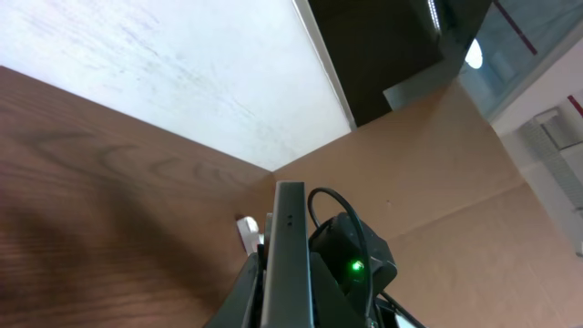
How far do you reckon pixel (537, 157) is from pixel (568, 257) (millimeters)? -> They're about 2412 millimeters apart.
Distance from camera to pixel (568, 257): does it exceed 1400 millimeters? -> no
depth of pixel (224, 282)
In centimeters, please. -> Its depth is about 58.9 centimeters.
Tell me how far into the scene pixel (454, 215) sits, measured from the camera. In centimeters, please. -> Close to 95.1 centimeters.
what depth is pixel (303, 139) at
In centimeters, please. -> Depth: 103.4 centimeters.
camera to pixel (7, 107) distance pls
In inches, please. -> That's 13.8 inches.
